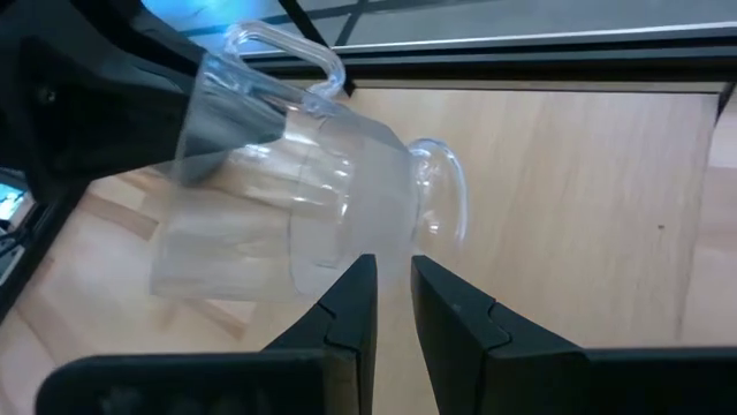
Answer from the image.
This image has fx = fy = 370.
Does the spot at (x=235, y=187) appear deeper in the image than the spot at (x=483, y=255)? Answer yes or no.
no
Does the spot at (x=105, y=301) appear deeper in the image than the spot at (x=95, y=214)? Answer yes or no.
no
Does the spot at (x=337, y=47) appear deeper in the image than the spot at (x=187, y=140)? Answer yes or no.
yes
